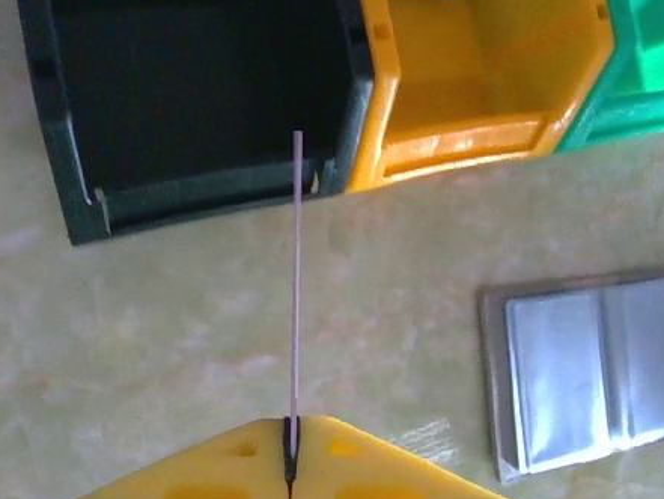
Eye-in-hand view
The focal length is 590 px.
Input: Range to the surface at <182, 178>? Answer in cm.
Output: 22.6
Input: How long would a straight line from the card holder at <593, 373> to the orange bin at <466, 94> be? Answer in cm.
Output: 17.5
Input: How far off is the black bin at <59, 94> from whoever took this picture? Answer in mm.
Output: 179
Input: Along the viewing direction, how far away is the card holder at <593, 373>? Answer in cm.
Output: 35.3
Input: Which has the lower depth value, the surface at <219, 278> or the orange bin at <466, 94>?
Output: surface at <219, 278>
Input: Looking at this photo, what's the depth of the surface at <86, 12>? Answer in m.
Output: 0.248
